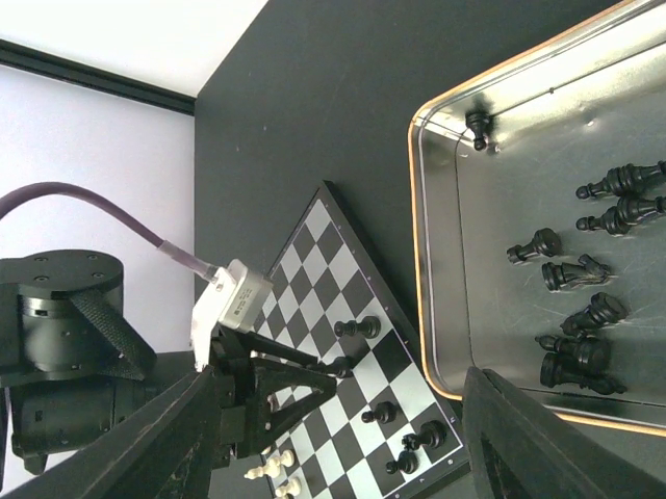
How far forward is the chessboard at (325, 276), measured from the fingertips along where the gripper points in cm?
27.3
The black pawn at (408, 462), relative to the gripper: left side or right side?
right
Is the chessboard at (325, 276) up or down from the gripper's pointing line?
down
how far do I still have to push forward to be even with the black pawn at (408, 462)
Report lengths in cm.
12.4
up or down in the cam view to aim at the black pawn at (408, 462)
down
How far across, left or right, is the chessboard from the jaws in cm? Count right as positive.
-1.1
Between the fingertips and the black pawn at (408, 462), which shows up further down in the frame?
the black pawn at (408, 462)
